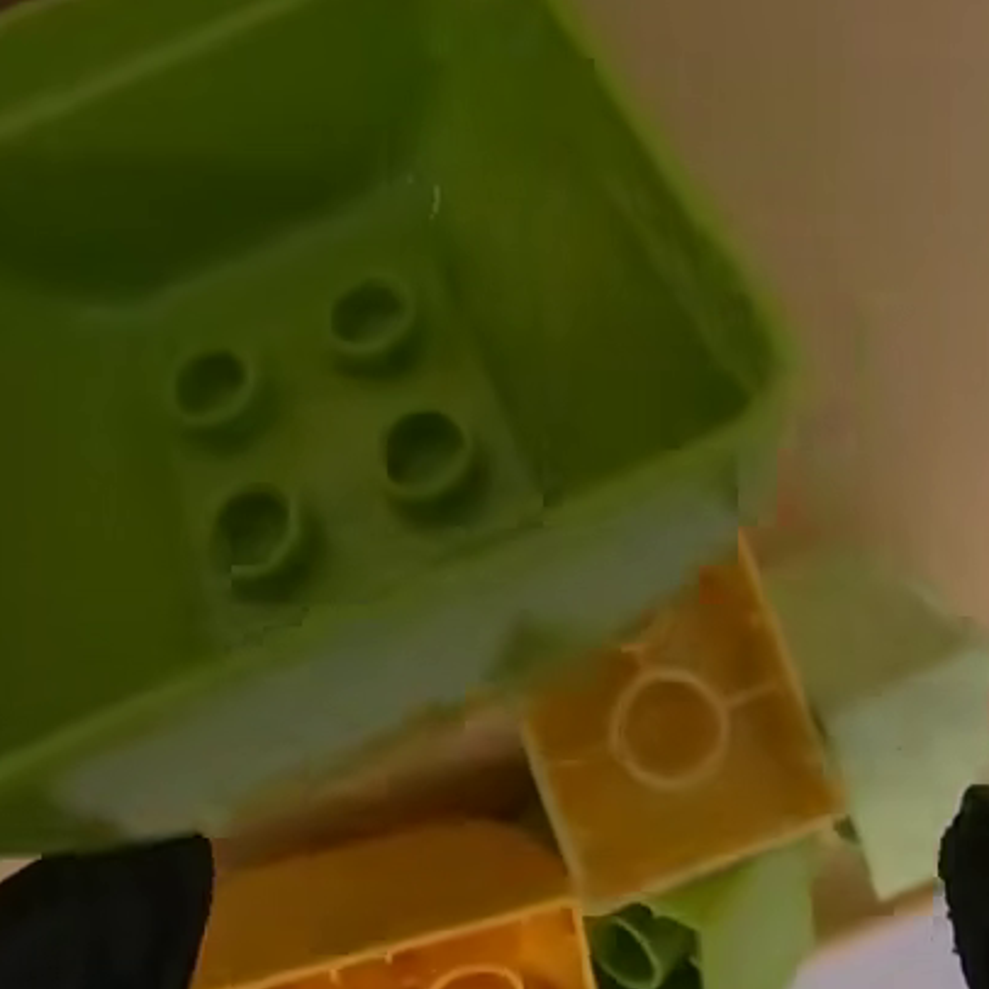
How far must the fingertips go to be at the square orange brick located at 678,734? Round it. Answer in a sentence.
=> The gap from the gripper tips to the square orange brick located at 678,734 is around 2 cm.
